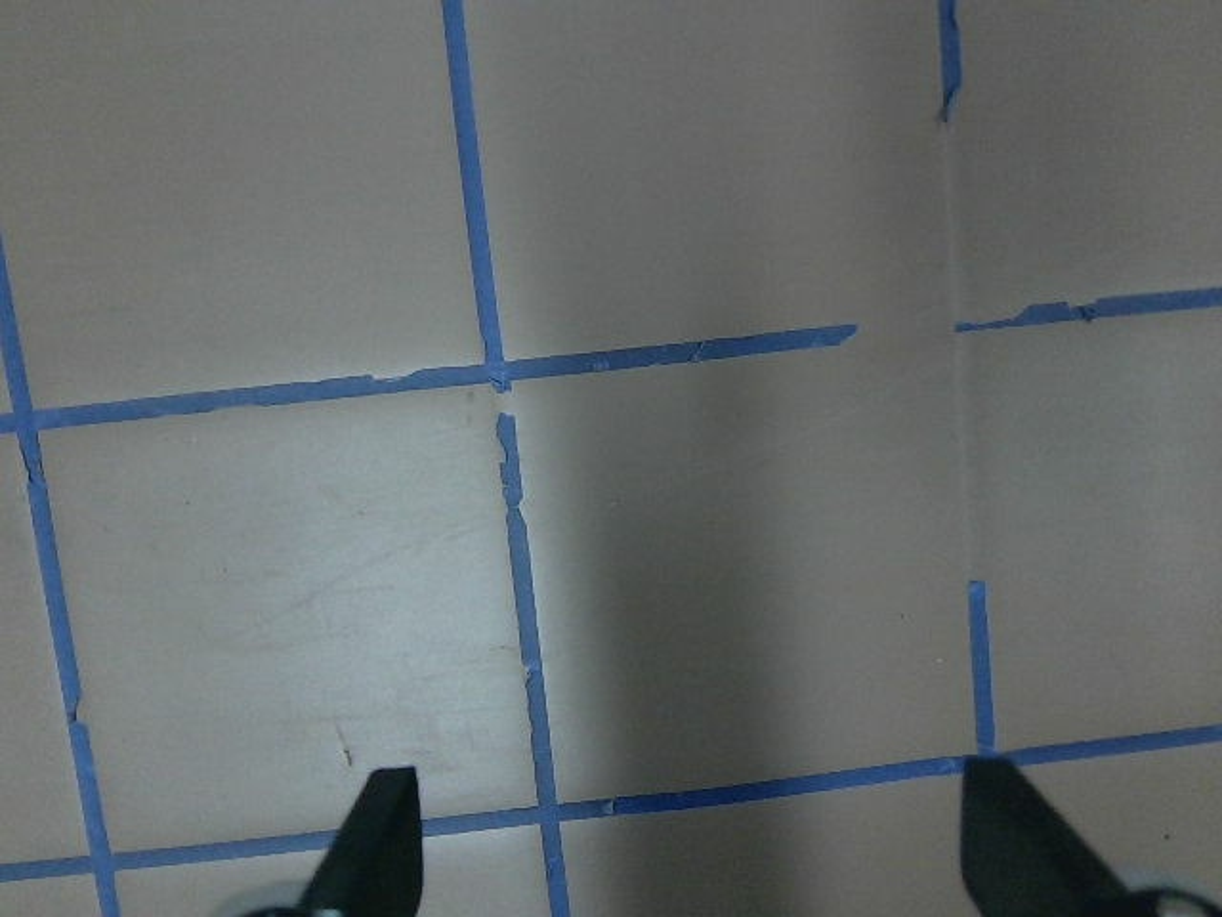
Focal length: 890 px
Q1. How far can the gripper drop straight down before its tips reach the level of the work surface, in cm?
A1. The tool tip's height over the work surface is 30.3 cm.

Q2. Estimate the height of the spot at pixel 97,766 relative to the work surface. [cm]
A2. Relative to the work surface, the height of the spot at pixel 97,766 is 0.0 cm.

